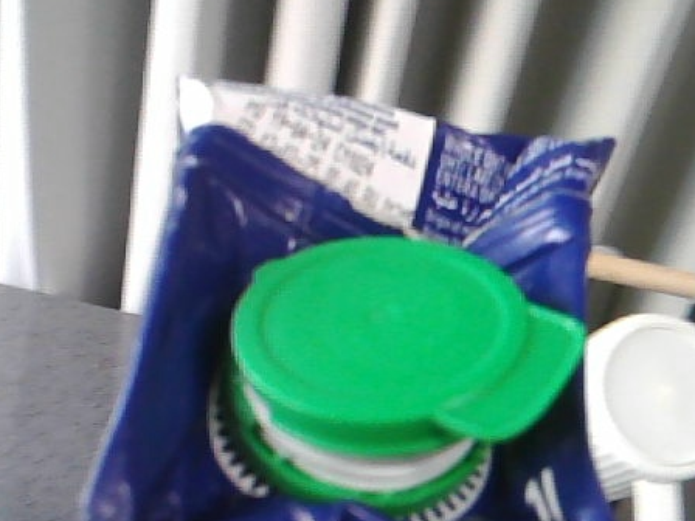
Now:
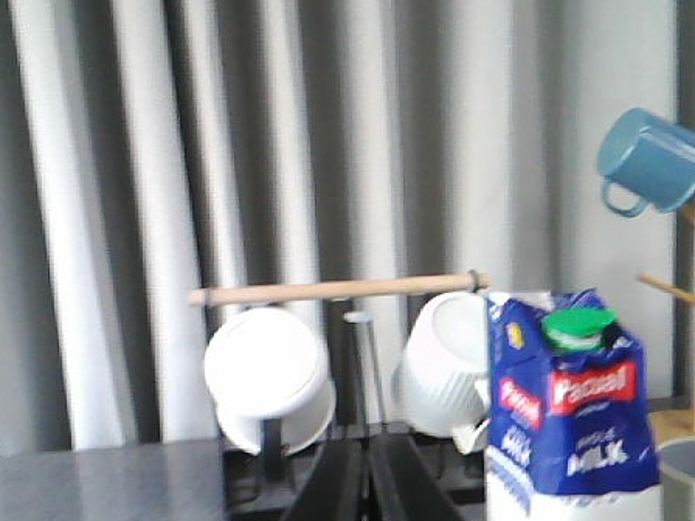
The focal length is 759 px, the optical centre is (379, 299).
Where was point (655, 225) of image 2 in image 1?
out of view
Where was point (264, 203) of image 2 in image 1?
[432, 62]
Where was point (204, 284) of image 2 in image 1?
hidden
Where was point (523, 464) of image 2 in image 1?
out of view
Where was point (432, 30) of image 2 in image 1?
out of view
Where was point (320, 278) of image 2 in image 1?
hidden
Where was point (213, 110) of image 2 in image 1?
out of view
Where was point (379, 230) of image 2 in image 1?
hidden
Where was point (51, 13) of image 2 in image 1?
out of view
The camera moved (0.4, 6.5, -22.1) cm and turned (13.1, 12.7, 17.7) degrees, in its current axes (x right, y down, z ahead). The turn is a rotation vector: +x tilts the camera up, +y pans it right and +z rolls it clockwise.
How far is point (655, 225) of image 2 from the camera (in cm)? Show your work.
In image 1: out of view, so can't triangulate
Depth ≈ 78.8 cm
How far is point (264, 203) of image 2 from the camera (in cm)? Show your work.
In image 1: (432, 62)
Lens distortion: small
Without the rotation = (432, 62) rotated by (-13.1, -12.7, -17.7) degrees = (219, 259)
Parallax in y = 259 − 203 = 56 px
Pixels from centre = 259 − 299 = -40 px
Depth = (focal length × move down − pixels from centre × move ahead) ÷ parallax = (759 × 6.5 − (-40) × (-22.1)) ÷ 56 = (4933.5 − 884) ÷ 56 = 4049.5 ÷ 56 = 72.3 cm
